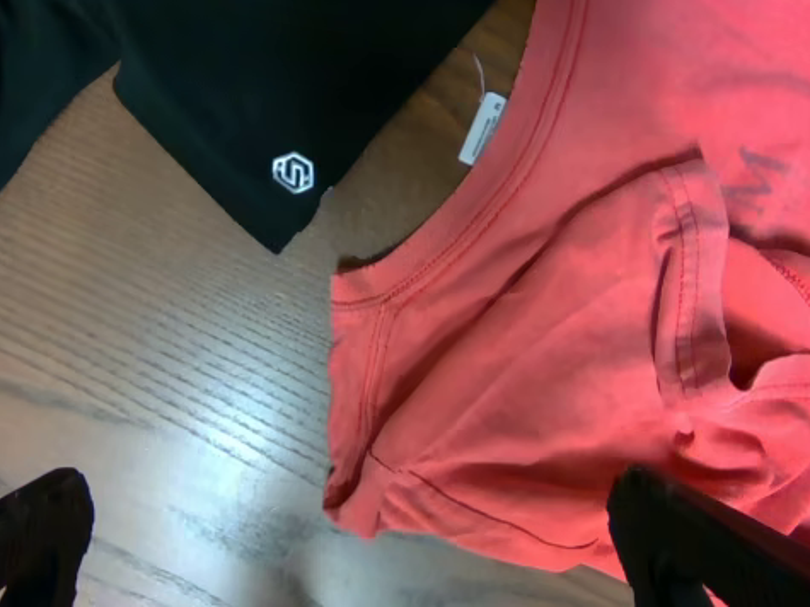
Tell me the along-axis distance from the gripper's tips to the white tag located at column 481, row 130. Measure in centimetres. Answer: 18.5 cm or so.
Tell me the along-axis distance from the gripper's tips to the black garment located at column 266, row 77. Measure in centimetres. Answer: 18.0 cm or so.
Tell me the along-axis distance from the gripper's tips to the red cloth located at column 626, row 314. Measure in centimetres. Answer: 15.2 cm or so.
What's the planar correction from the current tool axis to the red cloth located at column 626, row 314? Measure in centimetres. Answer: The gripper should go 12.5 cm to the right and 4.4 cm down.
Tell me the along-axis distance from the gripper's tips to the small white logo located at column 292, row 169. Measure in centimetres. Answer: 16.9 cm or so.
